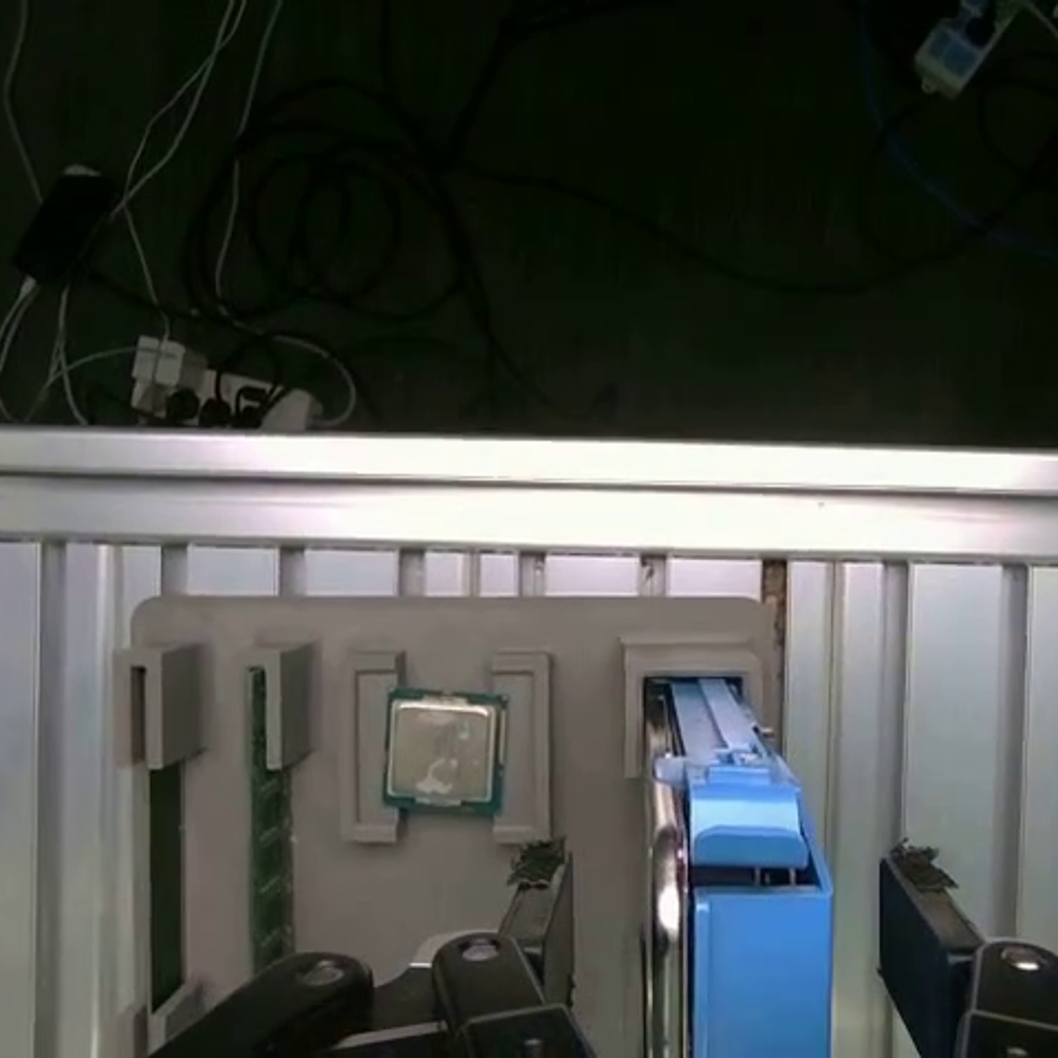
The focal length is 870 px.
(1) Is a right pan the correct fix for the disk being off-centre?
Solution: yes
(2) Looking through the camera, which side of the processor chip near (448, 752) does the disk sit on, right or left?
Solution: right
